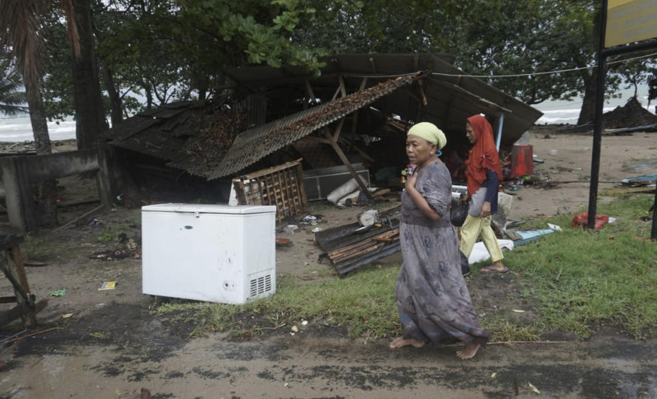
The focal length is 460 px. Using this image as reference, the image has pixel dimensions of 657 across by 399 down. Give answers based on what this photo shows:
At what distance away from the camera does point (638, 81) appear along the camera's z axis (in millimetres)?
23531

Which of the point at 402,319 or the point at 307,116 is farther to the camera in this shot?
the point at 307,116

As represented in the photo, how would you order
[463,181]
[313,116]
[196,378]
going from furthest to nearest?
[463,181] > [313,116] > [196,378]

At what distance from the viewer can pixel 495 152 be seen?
169 inches

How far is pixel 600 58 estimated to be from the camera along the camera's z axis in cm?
568

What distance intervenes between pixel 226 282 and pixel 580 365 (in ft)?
9.70

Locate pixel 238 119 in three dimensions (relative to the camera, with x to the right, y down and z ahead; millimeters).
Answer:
(-2216, -1964, 11344)

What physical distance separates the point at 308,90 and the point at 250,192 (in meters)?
3.75

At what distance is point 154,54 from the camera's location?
17.6 m

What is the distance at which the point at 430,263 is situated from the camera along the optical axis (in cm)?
317

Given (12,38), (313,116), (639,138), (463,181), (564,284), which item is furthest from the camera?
(639,138)

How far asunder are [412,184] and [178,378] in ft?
7.03

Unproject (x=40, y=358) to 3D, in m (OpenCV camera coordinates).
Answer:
(-2.30, 1.27, 3.68)

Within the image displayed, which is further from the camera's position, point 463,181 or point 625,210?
point 463,181

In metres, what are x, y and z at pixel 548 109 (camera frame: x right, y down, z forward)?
(25.08, -10.26, 52.50)

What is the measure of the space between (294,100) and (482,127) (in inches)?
357

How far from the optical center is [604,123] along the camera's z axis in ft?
65.9

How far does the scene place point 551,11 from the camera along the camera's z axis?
19047mm

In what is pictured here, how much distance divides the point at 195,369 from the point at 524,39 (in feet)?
69.3

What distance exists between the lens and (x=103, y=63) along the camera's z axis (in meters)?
14.4

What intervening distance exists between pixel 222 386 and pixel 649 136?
59.4 ft

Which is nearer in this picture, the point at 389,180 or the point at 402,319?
the point at 402,319

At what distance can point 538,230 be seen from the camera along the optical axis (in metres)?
6.43
